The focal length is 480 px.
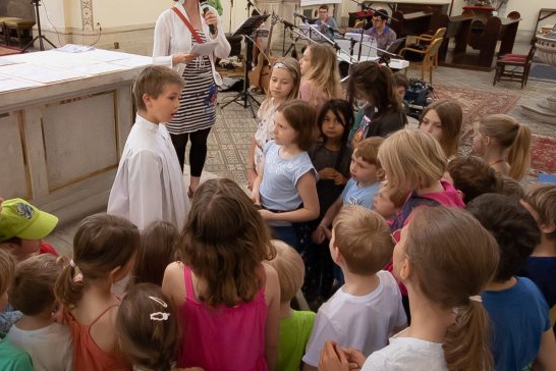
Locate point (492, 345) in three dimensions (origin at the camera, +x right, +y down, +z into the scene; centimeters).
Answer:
(59, 44, 141)

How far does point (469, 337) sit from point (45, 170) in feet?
9.13

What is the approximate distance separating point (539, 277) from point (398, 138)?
0.68m

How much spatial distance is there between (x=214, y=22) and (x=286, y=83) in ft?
3.44

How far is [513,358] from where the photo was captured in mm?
1446

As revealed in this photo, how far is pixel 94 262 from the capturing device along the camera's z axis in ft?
4.27

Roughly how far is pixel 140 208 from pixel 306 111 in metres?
0.87

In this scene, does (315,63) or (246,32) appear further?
(246,32)

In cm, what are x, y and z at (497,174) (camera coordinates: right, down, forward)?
(96, -5, 220)

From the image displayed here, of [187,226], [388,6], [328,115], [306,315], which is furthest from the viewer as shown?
[388,6]

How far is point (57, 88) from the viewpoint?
279 centimetres

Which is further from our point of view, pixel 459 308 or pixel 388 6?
pixel 388 6

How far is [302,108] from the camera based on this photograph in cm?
222

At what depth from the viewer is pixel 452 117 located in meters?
2.54

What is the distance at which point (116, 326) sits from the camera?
1.19m

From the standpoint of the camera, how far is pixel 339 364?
1.26 meters

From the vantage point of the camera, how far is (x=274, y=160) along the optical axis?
2337 mm

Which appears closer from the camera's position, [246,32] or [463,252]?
[463,252]

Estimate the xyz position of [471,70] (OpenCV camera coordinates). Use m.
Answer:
(4.06, -2.43, 10.50)

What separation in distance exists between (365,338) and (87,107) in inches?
101

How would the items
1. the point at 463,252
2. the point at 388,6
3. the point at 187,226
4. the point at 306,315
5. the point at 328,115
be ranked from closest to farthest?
1. the point at 463,252
2. the point at 187,226
3. the point at 306,315
4. the point at 328,115
5. the point at 388,6

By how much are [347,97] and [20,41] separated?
8185 mm

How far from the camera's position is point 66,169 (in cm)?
319
